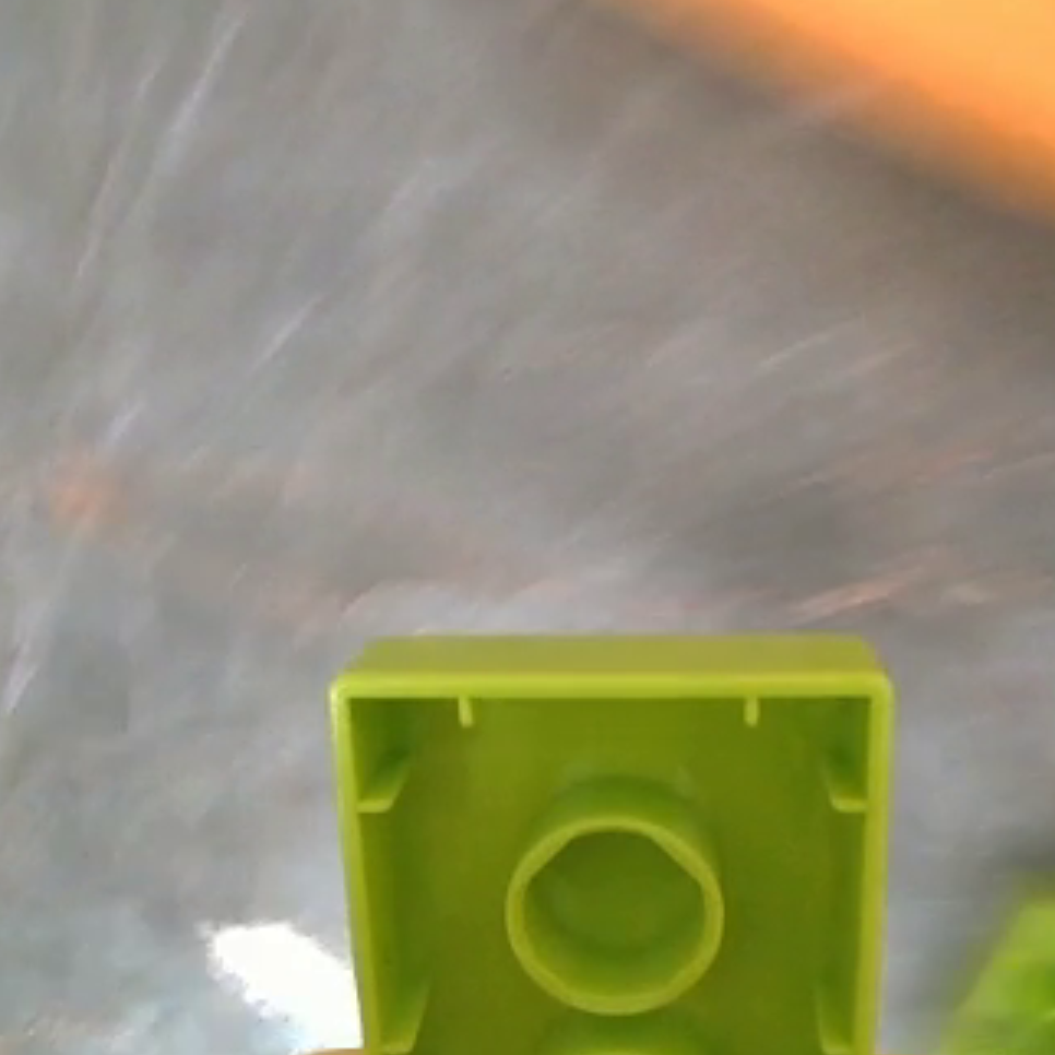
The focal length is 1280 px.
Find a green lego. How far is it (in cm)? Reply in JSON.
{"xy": [614, 843], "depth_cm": 7.2}
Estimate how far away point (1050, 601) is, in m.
0.182
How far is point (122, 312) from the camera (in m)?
0.190
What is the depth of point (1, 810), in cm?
19.7
